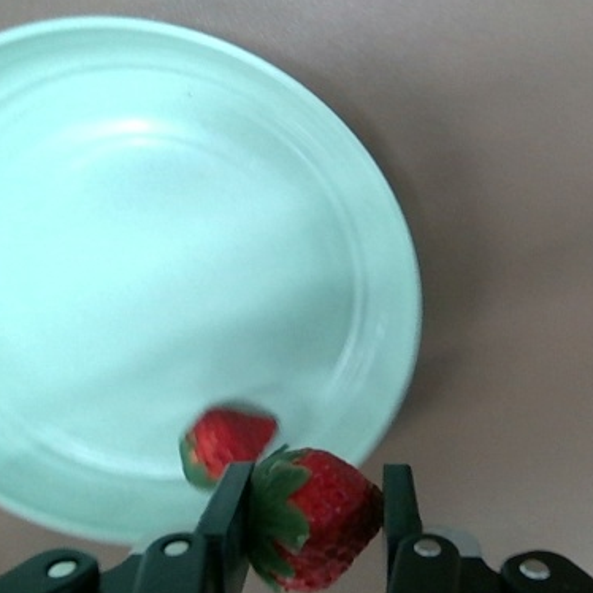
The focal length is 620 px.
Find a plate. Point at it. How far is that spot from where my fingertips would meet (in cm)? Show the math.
Where the fingertips would meet: pixel (316, 499), depth ≈ 16.4 cm
Plate: pixel (116, 229), depth ≈ 22.4 cm
Forward = object depth - fingertip depth = 22.4 - 16.4 = 6.0 cm
Right of the fingertips ≈ -7.7 cm
Down from the fingertips ≈ -7.6 cm
Total distance = √(forward² + right² + down²) = √(6.0² + (-7.7)² + (-7.6)²) = 12.4 cm
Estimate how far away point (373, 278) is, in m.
0.227
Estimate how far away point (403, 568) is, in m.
0.111
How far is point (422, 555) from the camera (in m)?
0.115
